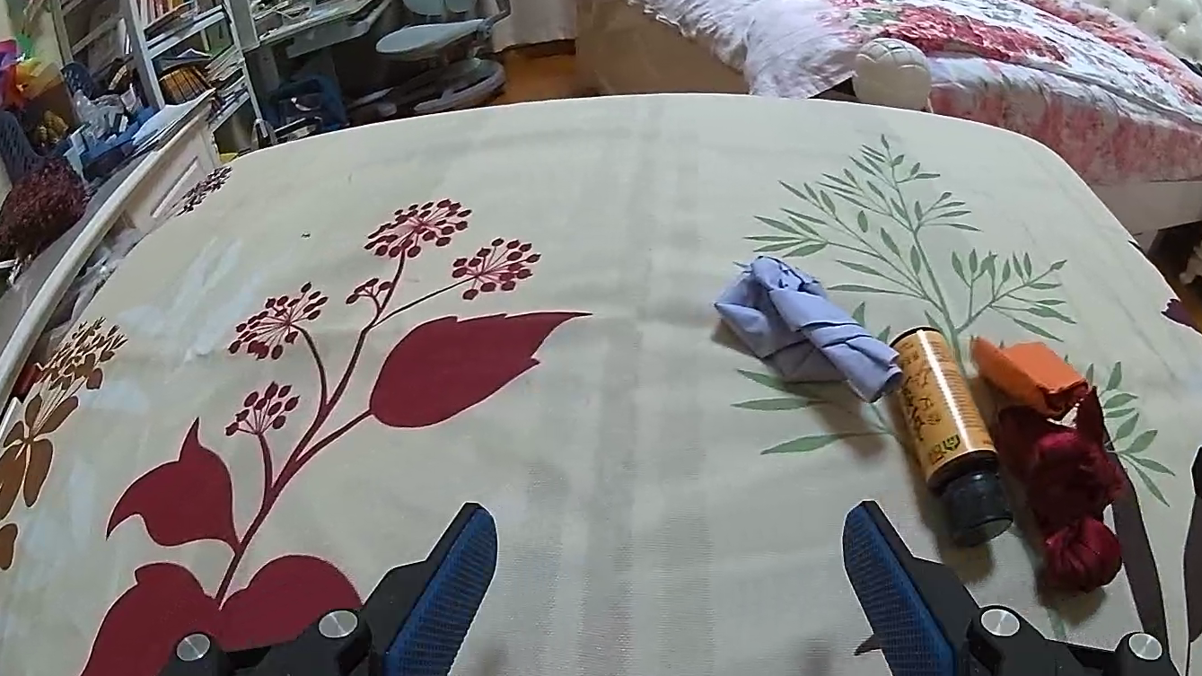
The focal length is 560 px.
Which border of the frame, left or right, lies nearest the golden-orange bottle at pixel x=956, y=456? right
For someone being photographed and looking back at this camera, is the orange paper at pixel x=1026, y=371 on their left or right? left
